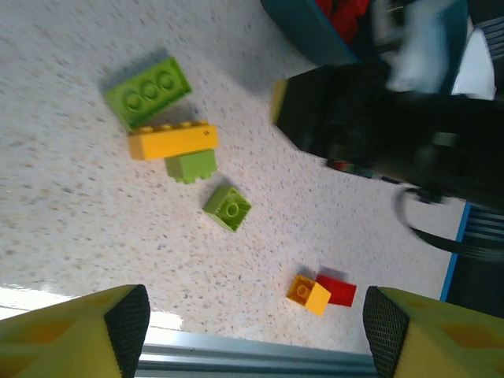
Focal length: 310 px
Which half, bottom or top, does the red lego seen at (342, 290) occupy after the frame is given a three-quarter turn anticlockwise?
=> bottom
If rows were numbered upward starting from the bottom edge, which of the yellow-orange lego seen at (167, 141) or the red lego seen at (342, 290) would be in a lower-numbered row?
=> the red lego
Considering only the yellow-orange lego seen at (167, 141) and the red lego seen at (342, 290), is the red lego seen at (342, 290) in the background or the foreground?
=> the background
If the frame were rotated by one half-turn, where would the red lego seen at (342, 290) sit relative to the yellow-orange lego seen at (167, 141), right or left?
=> left
If the gripper shifted slightly right, as seen from its camera, would its distance to the yellow-orange lego seen at (167, 141) become larger or smaller?
=> larger
Leaving out the nearer of the red lego seen at (342, 290) and the yellow-orange lego seen at (167, 141) to the camera, is the red lego seen at (342, 290) the one left?
=> yes
